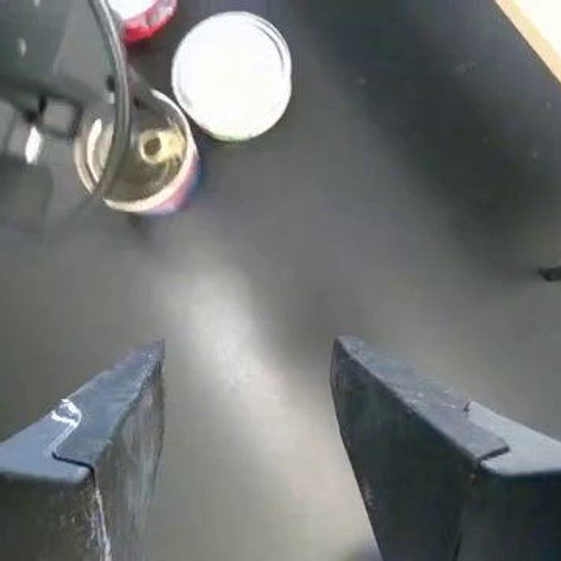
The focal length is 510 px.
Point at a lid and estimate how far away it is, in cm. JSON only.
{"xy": [234, 56], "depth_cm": 36.3}
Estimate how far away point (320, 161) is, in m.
0.384
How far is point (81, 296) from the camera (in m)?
0.413
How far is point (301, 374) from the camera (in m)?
0.376
